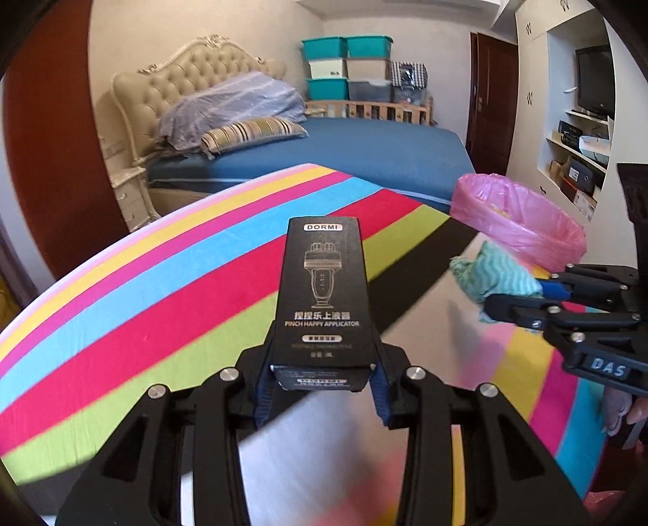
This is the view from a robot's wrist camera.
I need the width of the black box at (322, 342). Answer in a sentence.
The black box at (322, 342) has a width of 4 cm.
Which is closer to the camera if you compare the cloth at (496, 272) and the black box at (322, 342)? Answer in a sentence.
Between the cloth at (496, 272) and the black box at (322, 342), the one that comes first in depth is the black box.
